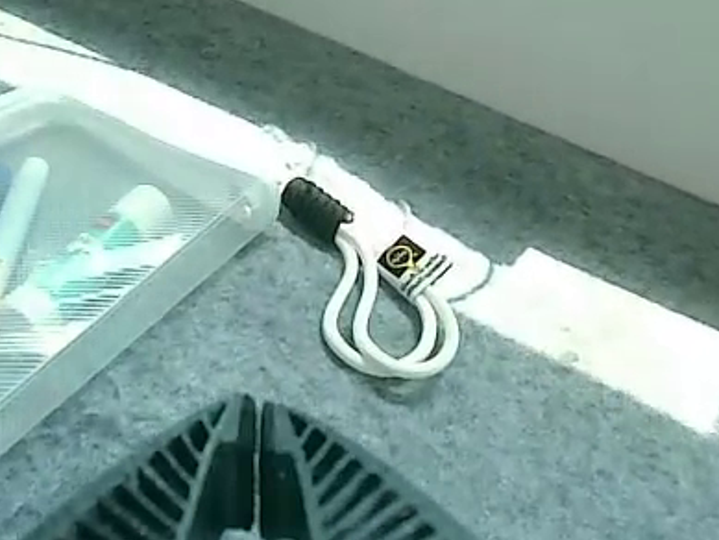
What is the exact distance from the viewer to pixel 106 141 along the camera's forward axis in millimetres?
370

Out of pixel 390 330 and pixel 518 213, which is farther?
pixel 518 213

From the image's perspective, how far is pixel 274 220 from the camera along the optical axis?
36.2cm

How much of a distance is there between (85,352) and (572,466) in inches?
7.01

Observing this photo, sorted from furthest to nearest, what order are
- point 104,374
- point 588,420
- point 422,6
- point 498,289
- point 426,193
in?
point 422,6
point 426,193
point 498,289
point 588,420
point 104,374

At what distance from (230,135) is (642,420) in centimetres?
22.1

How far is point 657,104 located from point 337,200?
19.3cm

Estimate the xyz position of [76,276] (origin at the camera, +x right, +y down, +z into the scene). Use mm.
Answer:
(-106, 2, 308)

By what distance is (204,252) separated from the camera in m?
0.335

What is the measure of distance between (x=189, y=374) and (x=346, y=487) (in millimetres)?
196

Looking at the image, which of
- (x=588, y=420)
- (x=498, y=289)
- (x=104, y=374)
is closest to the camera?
(x=104, y=374)

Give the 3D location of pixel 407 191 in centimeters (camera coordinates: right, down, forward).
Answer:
(2.3, -3.8, 40.2)

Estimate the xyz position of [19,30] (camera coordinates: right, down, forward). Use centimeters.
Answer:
(-17.2, -12.1, 41.2)

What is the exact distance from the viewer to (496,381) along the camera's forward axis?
329 millimetres

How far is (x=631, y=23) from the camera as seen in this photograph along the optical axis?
42.8cm

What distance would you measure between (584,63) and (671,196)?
85 mm

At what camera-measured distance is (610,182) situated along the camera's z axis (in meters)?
0.453

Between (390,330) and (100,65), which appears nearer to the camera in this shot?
(390,330)

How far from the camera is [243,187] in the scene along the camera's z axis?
1.202 ft

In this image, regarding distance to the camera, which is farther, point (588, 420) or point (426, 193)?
point (426, 193)

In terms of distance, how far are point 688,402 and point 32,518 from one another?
0.254 m

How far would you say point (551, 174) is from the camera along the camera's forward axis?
443 millimetres

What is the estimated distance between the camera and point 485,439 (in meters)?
0.307
